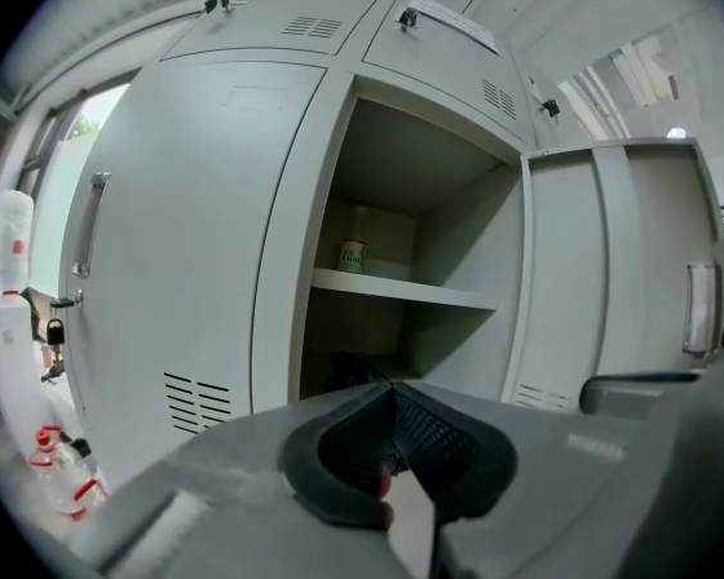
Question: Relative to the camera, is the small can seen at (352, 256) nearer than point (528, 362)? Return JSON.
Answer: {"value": false}

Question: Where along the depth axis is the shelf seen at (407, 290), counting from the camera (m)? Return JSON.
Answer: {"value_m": 0.228}

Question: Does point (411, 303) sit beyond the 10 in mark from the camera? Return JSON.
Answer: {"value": true}

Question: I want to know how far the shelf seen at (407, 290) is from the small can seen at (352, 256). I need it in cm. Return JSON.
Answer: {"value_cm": 27.3}

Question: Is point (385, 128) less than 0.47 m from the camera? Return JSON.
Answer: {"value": true}

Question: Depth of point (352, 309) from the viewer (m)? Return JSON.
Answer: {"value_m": 0.552}

